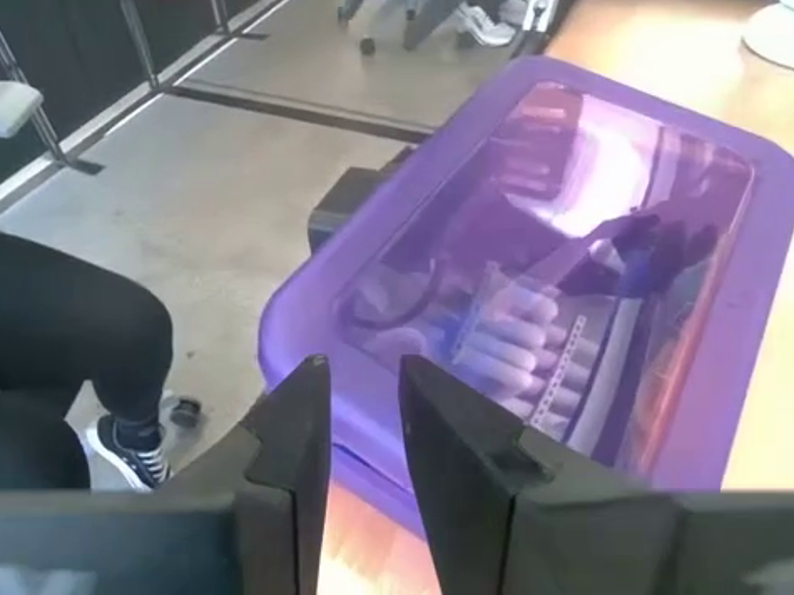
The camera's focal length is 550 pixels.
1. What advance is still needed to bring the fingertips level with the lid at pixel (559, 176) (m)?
0.138 meters
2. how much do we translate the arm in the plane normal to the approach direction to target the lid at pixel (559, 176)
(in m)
Right 0.089 meters, up 0.022 meters
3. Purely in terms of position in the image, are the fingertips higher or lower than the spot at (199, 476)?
Higher
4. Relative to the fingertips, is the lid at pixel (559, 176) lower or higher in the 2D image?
Higher
